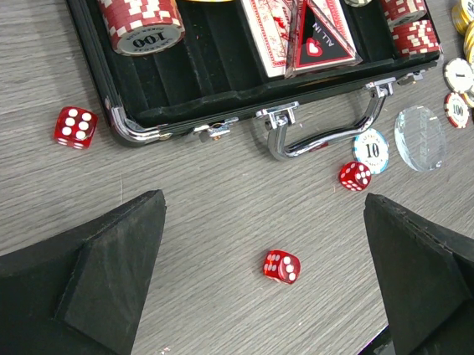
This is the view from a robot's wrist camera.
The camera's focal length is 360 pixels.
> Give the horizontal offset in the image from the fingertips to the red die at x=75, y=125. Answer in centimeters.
9.5 centimeters to the left or so.
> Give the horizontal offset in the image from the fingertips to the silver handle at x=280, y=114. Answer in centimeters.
1.1 centimeters to the right or so.
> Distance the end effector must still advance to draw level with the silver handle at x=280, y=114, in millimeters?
About 87 millimeters along the axis.
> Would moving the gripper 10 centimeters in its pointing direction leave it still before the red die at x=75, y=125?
no
